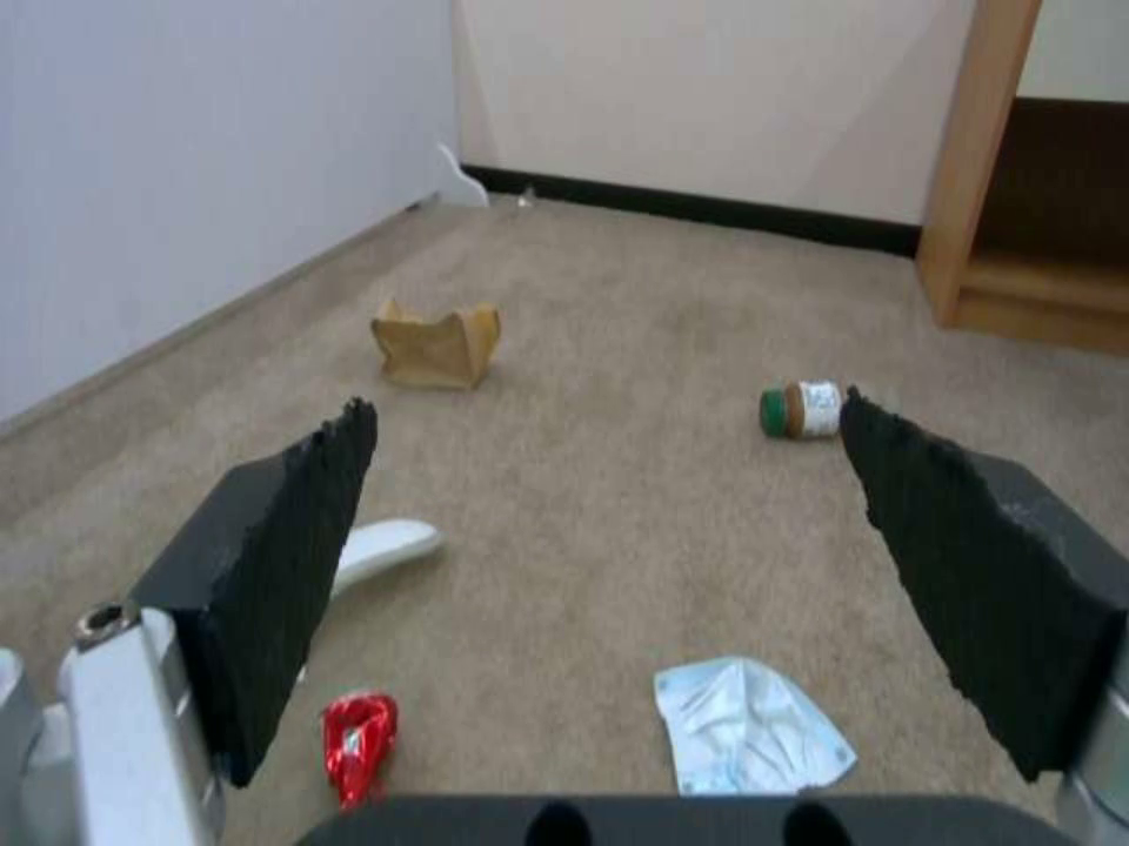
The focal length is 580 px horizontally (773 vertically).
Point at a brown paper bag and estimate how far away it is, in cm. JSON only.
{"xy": [436, 343], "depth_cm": 75.9}
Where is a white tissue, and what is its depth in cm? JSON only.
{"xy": [754, 725], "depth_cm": 42.0}
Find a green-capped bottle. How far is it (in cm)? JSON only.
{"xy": [803, 409], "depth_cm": 69.8}
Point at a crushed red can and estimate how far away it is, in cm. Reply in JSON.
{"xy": [360, 730], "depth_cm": 38.5}
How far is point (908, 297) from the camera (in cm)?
106.0
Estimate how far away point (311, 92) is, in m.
1.042
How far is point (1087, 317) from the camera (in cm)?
90.2
